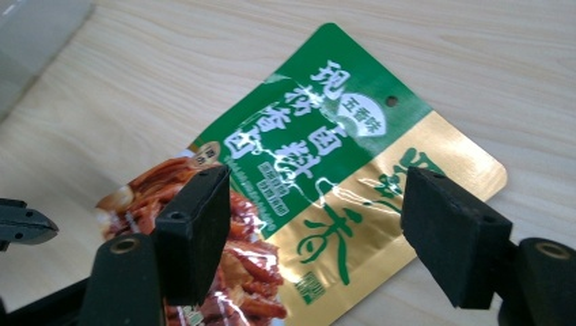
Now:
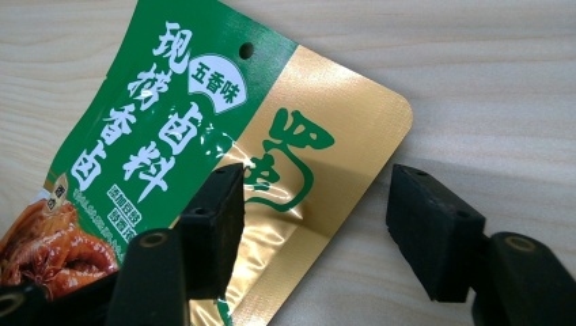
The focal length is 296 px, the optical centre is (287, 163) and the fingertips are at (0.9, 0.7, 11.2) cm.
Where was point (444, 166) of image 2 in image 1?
[522, 214]
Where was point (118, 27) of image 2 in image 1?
[274, 47]
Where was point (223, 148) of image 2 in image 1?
[361, 162]
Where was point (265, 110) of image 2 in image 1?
[399, 145]
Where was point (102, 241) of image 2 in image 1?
[248, 200]
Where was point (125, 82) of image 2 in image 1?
[282, 90]
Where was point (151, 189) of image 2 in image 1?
[298, 174]
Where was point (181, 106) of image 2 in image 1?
[329, 122]
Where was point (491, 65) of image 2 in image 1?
[561, 158]
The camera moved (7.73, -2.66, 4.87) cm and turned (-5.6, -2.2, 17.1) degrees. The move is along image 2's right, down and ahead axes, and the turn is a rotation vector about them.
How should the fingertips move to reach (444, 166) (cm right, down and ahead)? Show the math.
Same point in image 1: (522, 214)
Lens distortion: small
With the camera's turn undone = (522, 214) rotated by (5.6, 2.2, -17.1) degrees = (541, 111)
Disparity in x = 541 − 444 = 97 px
Pixels from centre = 541 − 287 = 254 px
Depth = (focal length × move right − pixels from centre × move ahead) ÷ disparity = (296 × 7.73 − 254 × 4.87) ÷ 97 = (2288.08 − 1236.98) ÷ 97 = 1051.1 ÷ 97 = 10.8 cm
Right of the camera = (x − centre x) × depth ÷ focal length = (444 − 287) × 10.8 ÷ 296 = 5.7 cm
Down from the camera = (y − centre y) × depth ÷ focal length = (166 − 163) × 10.8 ÷ 296 = 0.1 cm
From the fingertips = (right, down, depth) − fingertips = (5.7, 0.1, 10.8) − (0.9, 0.7, 11.2) = (4.8, -0.6, -0.4) cm
Between the fingers? maybe
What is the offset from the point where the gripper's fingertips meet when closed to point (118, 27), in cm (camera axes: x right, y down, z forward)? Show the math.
Same point in image 1: (274, 47)
Lens distortion: small
With the camera's turn undone = (274, 47) rotated by (5.6, 2.2, -17.1) degrees = (246, 21)
Disparity in x = 246 − 118 = 128 px
Pixels from centre = 246 − 287 = -41 px
Depth = (focal length × move right − pixels from centre × move ahead) ÷ disparity = (296 × 7.73 − (-41) × 4.87) ÷ 128 = (2288.08 − (-199.67)) ÷ 128 = 2487.75 ÷ 128 = 19.4 cm
Right of the camera = (x − centre x) × depth ÷ focal length = (118 − 287) × 19.4 ÷ 296 = -11.1 cm
Down from the camera = (y − centre y) × depth ÷ focal length = (27 − 163) × 19.4 ÷ 296 = -8.9 cm
From the fingertips = (right, down, depth) − fingertips = (-11.1, -8.9, 19.4) − (0.9, 0.7, 11.2) = (-12.0, -9.6, 8.2) cm
Between the fingers? no
